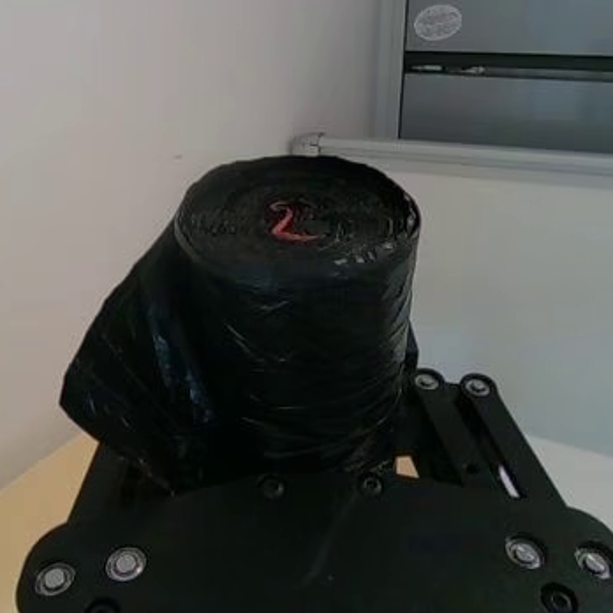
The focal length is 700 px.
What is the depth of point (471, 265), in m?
0.66
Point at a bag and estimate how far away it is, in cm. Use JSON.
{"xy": [289, 317], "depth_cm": 11.1}
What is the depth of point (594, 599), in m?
0.10
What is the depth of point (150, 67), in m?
0.52
